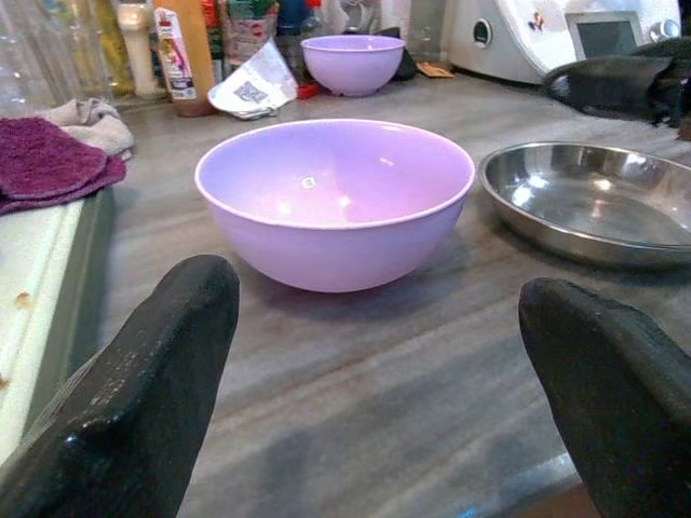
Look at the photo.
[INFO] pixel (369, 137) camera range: 28.0 centimeters
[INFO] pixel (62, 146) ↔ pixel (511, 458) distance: 33.1 centimeters
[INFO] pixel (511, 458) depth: 15.6 centimeters
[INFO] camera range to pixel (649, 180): 29.8 centimeters
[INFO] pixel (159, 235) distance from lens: 28.7 centimeters
